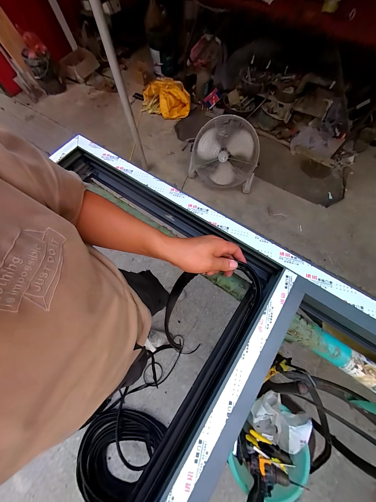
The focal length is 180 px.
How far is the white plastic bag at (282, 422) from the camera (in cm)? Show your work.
Opposite edges: (253, 404), (308, 443)
Physical size ≈ 27.0 cm
Size in the image = √((308 − 253)² + (443 − 404)²) = 67 px
Distance from the camera = focal length × physical size / size in the image = 180 × 27.0 / 67 = 72.5 cm
